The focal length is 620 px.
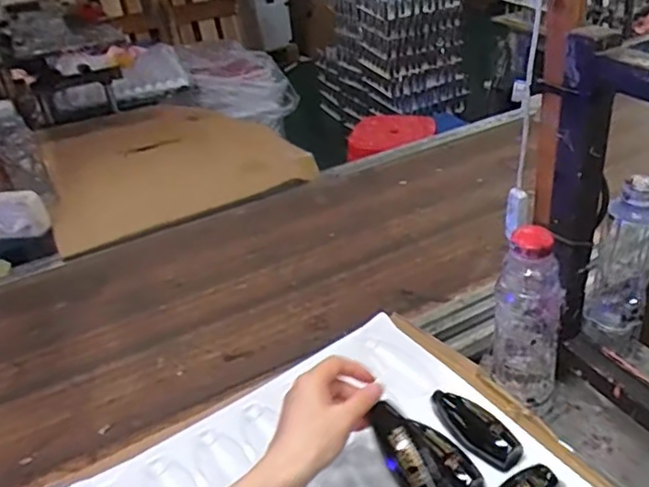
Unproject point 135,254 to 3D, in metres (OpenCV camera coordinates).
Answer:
(-0.331, 0.019, 1.128)

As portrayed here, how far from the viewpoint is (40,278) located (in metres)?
1.091

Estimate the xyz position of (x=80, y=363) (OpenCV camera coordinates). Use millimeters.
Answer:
(-333, 164, 890)

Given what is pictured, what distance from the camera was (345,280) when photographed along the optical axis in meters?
0.961

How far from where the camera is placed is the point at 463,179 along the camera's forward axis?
1198 millimetres

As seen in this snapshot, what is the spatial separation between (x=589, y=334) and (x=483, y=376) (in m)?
0.121

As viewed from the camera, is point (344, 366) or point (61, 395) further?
point (61, 395)

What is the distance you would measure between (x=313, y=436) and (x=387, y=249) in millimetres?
591

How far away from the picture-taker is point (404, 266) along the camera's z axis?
974 mm

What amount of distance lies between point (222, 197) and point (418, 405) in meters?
0.746

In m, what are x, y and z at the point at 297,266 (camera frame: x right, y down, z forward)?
(-0.042, 0.036, 1.009)

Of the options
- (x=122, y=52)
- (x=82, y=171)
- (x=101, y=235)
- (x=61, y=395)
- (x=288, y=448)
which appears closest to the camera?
(x=288, y=448)

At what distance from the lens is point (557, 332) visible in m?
0.604

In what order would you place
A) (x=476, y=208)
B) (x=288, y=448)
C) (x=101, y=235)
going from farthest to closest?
(x=101, y=235) > (x=476, y=208) > (x=288, y=448)

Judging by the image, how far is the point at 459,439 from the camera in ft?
1.911

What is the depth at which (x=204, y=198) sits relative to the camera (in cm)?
126.2

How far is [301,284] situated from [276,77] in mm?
1714

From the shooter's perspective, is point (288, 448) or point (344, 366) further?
point (344, 366)

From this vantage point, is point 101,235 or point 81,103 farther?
point 81,103

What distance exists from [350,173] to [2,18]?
3.310ft

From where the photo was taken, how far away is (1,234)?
114.0 centimetres

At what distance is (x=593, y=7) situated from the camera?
1.836 metres

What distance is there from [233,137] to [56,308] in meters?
0.552
